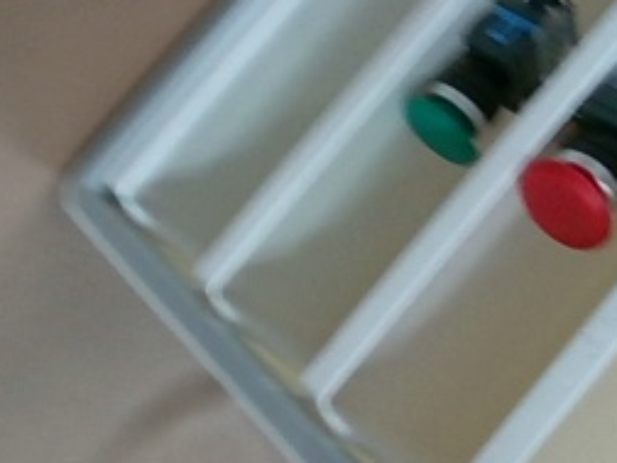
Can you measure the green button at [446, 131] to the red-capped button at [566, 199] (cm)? 7
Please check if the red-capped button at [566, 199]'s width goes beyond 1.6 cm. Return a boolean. true
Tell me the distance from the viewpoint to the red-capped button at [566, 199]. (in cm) 33
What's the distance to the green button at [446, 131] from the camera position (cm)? 38
